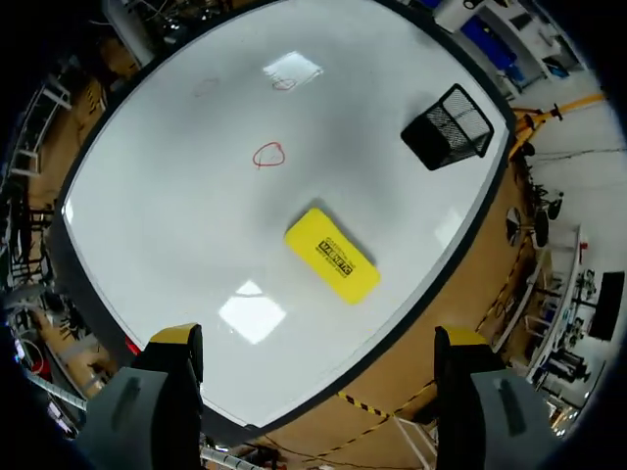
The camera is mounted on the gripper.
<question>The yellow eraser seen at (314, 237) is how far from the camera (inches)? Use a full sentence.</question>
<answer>Relative to the camera, the yellow eraser seen at (314, 237) sits at a depth of 8.2 in.</answer>
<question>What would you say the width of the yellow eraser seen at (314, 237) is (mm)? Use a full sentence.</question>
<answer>The breadth of the yellow eraser seen at (314, 237) is about 47 mm.</answer>
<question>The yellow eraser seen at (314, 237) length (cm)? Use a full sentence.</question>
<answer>Measured along its longest side, the yellow eraser seen at (314, 237) is about 10.7 cm.</answer>
